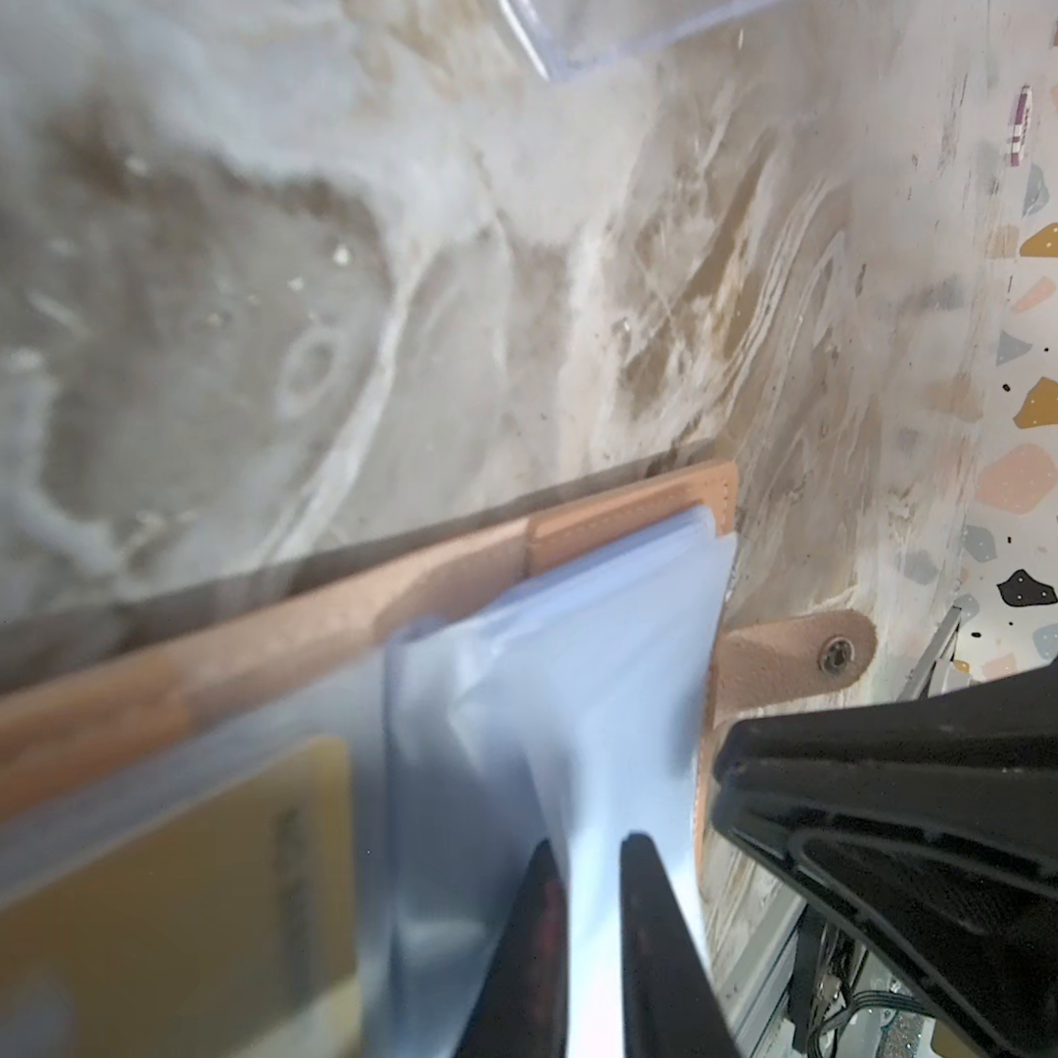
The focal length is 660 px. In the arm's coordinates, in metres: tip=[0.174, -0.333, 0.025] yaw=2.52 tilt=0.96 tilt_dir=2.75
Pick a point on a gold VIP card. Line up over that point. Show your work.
Gold VIP card: at (198, 967)
Where the gripper would land: (512, 842)
Error right in the picture ≈ -0.045 m
Error up in the picture ≈ 0.021 m, after correcting for the viewing angle (in raw pixels, the point is below the landing spot)
Picture right, in the arm's axes = (cos(yaw), sin(yaw)) = (cos(2.52), sin(2.52)) = (-0.813, 0.582)
Picture up, in the arm's axes = (-sin(yaw), cos(yaw)) = (-0.582, -0.813)
Move = error right · picture right + error up · picture up = -0.045 · (-0.813, 0.582) + 0.021 · (-0.582, -0.813) = (0.024, -0.043) m
Target = tip + move = (0.174, -0.333) + (0.024, -0.043) = (0.198, -0.376) m
Distance to move = √(0.024² + (-0.043)²) = 0.049 m
Lined up before moving (within 0.02 m)? 0.049 ≥ 0.02, so no
